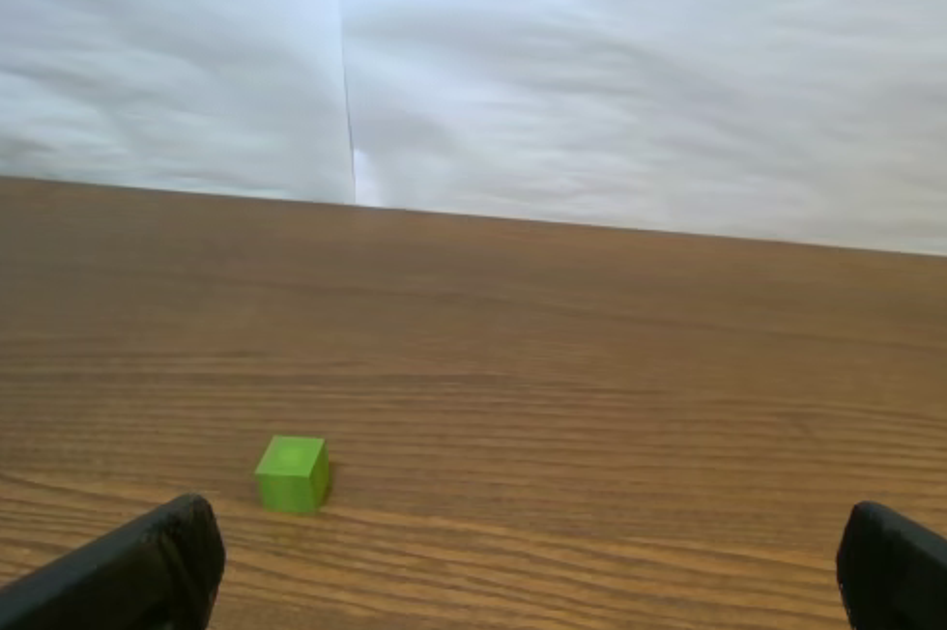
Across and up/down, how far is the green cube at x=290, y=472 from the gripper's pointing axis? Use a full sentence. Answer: To line the gripper up with the green cube at x=290, y=472 in its own frame, it should move 11.7 cm to the left and 12.6 cm down.
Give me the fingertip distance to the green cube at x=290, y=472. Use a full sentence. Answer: The separation between the fingertips and the green cube at x=290, y=472 measures 23.7 cm.
